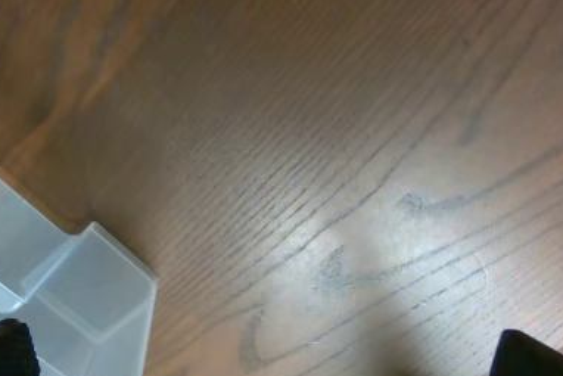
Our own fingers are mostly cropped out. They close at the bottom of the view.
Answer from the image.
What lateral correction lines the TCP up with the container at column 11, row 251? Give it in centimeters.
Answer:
17 to the left
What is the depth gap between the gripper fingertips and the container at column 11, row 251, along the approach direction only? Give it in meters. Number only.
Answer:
0.21
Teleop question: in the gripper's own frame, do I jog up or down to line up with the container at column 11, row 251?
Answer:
down
